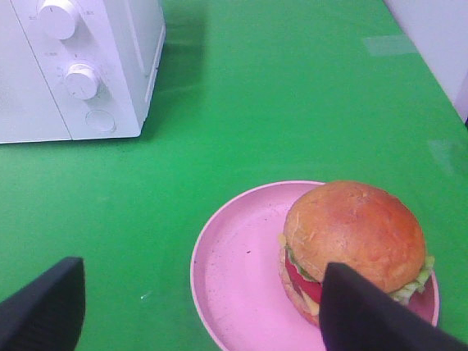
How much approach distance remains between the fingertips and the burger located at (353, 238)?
Roughly 5.5 inches.
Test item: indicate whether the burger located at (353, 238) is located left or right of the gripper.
Easy: right.
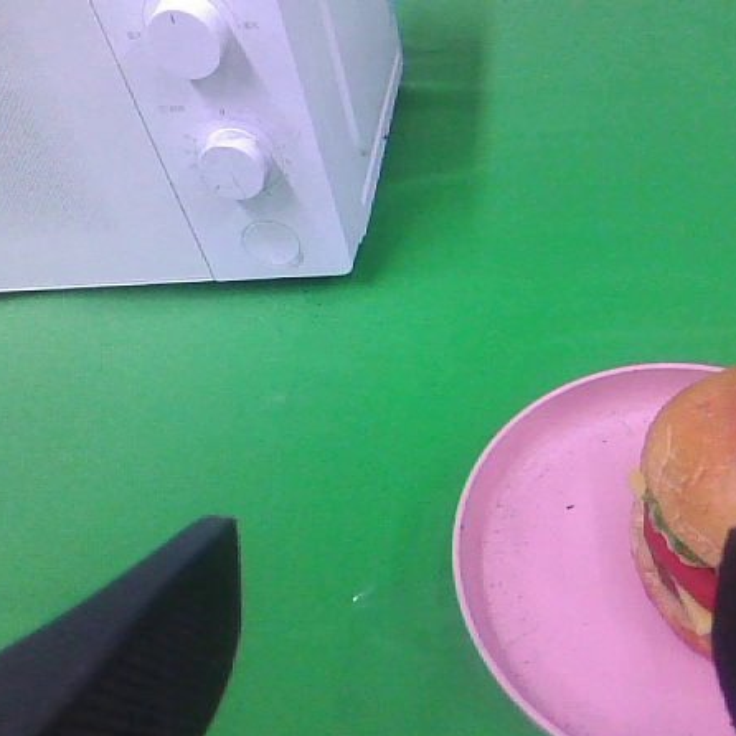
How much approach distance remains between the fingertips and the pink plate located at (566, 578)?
Roughly 8.5 inches.
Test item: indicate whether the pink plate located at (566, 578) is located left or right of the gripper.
Easy: right.
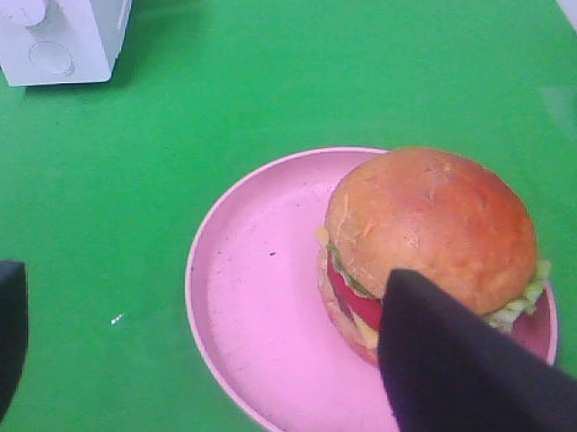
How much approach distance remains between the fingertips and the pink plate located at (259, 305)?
Roughly 8.6 inches.
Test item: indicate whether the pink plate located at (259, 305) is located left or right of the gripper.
Easy: right.
